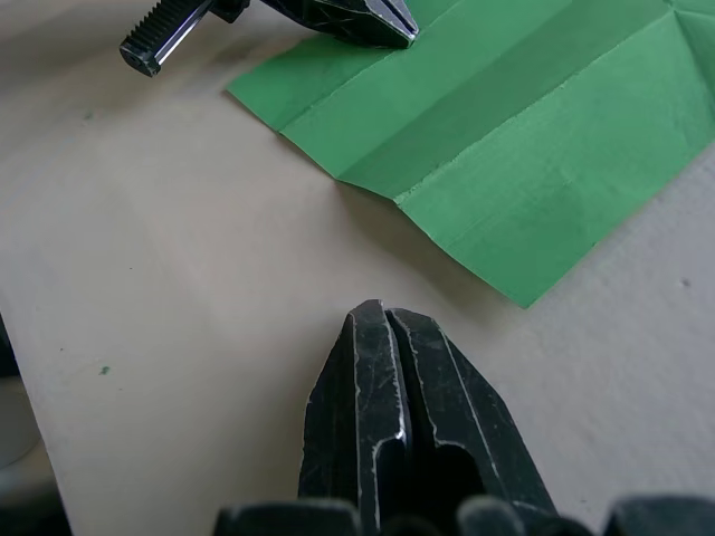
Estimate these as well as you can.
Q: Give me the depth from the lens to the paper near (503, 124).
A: That's 5 inches.
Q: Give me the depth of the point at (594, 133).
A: That's 5 inches.
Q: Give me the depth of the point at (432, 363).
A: That's 3 inches.
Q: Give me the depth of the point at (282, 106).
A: That's 6 inches.
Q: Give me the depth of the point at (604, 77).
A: That's 5 inches.
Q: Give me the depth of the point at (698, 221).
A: That's 4 inches.
